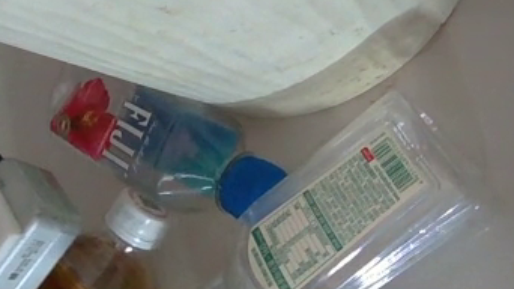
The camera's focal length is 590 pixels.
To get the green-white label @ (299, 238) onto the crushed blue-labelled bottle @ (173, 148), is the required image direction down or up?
up

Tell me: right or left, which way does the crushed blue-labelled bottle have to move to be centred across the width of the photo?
right

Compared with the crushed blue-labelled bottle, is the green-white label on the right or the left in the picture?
right

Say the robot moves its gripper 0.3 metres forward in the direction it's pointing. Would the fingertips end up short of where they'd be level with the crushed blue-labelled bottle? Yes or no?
no

